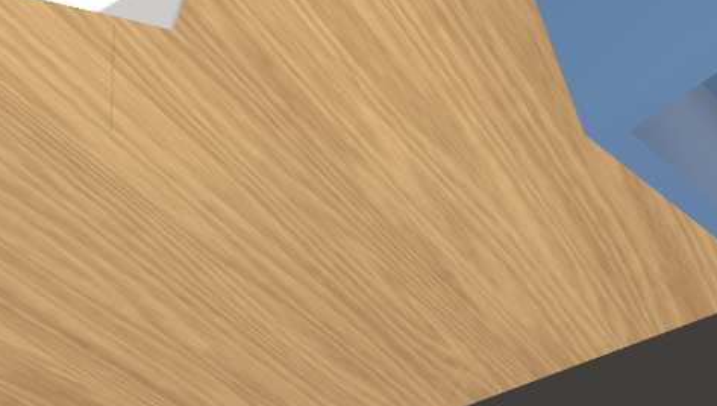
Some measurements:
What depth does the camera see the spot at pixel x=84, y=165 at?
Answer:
301 millimeters
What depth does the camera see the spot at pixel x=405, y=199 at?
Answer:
328 millimeters
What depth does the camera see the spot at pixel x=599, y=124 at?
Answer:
196 millimeters
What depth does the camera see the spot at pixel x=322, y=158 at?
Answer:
309 millimeters
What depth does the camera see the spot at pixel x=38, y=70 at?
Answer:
270 millimeters
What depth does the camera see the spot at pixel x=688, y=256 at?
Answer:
371 millimeters
